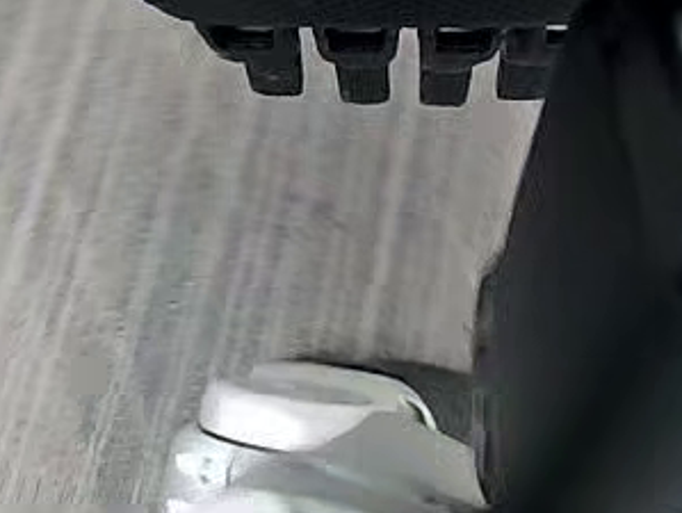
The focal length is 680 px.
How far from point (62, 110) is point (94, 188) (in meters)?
0.080

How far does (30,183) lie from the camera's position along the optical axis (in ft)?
2.048

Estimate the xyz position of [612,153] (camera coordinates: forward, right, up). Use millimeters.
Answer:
(50, 21, 8)

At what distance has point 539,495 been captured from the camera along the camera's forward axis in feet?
0.239

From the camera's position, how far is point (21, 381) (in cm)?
59.6

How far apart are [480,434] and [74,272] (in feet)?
1.927

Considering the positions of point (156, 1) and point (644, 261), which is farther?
point (156, 1)

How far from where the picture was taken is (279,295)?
0.621 meters

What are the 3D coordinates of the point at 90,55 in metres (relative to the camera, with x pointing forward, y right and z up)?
(0.647, -0.234, 0.189)

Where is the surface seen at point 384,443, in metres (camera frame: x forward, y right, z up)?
(0.123, 0.008, -0.033)

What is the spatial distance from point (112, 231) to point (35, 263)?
2.68 inches

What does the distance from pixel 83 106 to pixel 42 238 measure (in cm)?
12.6

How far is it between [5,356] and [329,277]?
277 mm

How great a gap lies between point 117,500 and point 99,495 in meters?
0.015

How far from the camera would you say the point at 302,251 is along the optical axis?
0.629 m

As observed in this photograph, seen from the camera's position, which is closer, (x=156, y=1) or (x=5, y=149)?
(x=156, y=1)

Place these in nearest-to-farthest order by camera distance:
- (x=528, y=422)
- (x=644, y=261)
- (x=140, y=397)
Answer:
1. (x=644, y=261)
2. (x=528, y=422)
3. (x=140, y=397)

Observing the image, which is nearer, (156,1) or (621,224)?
(621,224)

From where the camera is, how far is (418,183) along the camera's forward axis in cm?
64.7

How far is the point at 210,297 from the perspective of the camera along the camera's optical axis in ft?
2.025

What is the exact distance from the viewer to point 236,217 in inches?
24.83

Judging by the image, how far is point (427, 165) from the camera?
651 millimetres

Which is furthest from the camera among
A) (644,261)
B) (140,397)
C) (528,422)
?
(140,397)
